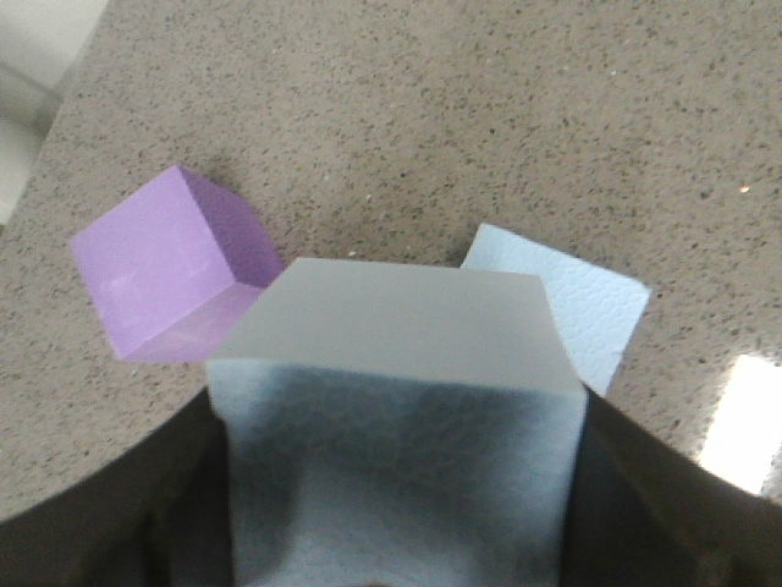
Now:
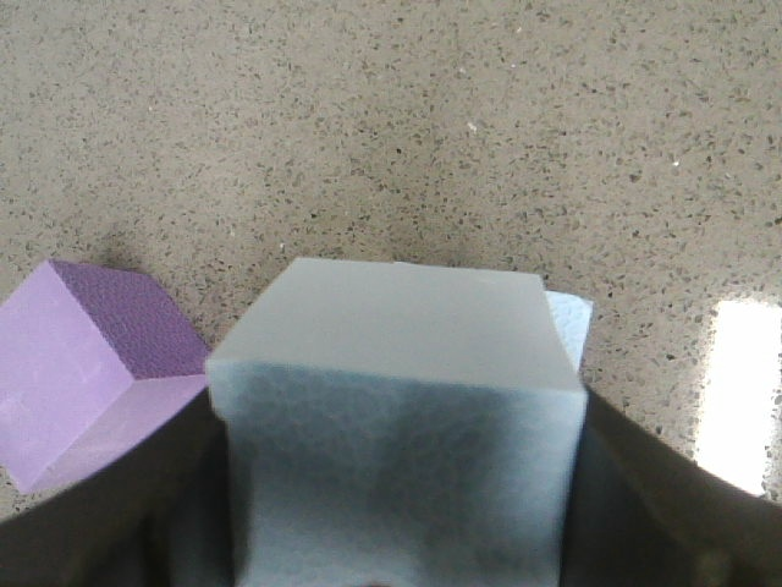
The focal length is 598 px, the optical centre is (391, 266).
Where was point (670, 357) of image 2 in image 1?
[701, 361]
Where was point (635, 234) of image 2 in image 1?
[695, 246]
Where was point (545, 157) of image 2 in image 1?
[626, 161]
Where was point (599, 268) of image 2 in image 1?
[654, 270]
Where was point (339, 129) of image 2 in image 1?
[441, 101]
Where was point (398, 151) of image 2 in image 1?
[492, 131]
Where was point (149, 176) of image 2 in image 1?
[261, 112]
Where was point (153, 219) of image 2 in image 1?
[258, 151]
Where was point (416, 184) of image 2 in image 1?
[502, 163]
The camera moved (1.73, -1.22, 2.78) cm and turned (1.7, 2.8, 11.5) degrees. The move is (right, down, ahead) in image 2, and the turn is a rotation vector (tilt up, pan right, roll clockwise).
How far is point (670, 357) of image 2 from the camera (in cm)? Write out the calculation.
Same point in image 1: (701, 361)
Lens distortion: small
With the camera's turn undone = (701, 361) rotated by (-1.7, -2.8, -11.5) degrees = (680, 317)
Parallax in y = 317 - 357 = -40 px
Pixels from centre = 317 - 266 = 51 px
Depth = (focal length * move down - pixels from centre * move ahead) / parallax = (598 * (-1.22) - 51 * 2.78) / (-40) = (-729.56 - 141.78) / (-40) = -871.34 / (-40) = 21.8 cm
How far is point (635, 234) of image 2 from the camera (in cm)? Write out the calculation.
Same point in image 1: (695, 246)
Lens distortion: small
With the camera's turn undone = (695, 246) rotated by (-1.7, -2.8, -11.5) degrees = (651, 208)
Parallax in y = 208 - 234 = -26 px
Pixels from centre = 208 - 266 = -58 px
Depth = (focal length * move down - pixels from centre * move ahead) / parallax = (598 * (-1.22) - (-58) * 2.78) / (-26) = (-729.56 - (-161.24)) / (-26) = -568.32 / (-26) = 21.9 cm
